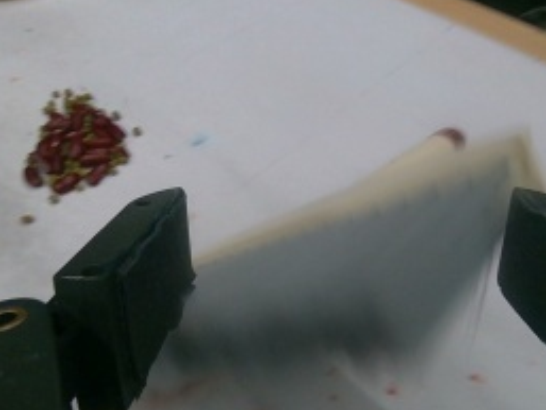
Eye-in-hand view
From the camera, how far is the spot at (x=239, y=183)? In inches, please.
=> Along the camera's viewing axis, the spot at (x=239, y=183) is 10.6 inches out.
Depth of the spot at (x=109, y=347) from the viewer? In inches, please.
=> From the viewpoint of this photo, the spot at (x=109, y=347) is 2.7 inches away.
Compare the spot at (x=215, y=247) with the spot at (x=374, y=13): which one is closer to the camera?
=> Out of the spot at (x=215, y=247) and the spot at (x=374, y=13), closest to the camera is the spot at (x=215, y=247).
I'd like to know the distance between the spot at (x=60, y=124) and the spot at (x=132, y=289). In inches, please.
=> The Euclidean distance from the spot at (x=60, y=124) to the spot at (x=132, y=289) measures 10.0 inches.
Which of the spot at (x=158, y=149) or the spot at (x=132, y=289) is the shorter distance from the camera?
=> Looking at the spot at (x=158, y=149) and the spot at (x=132, y=289), the camera sits closer to the spot at (x=132, y=289).
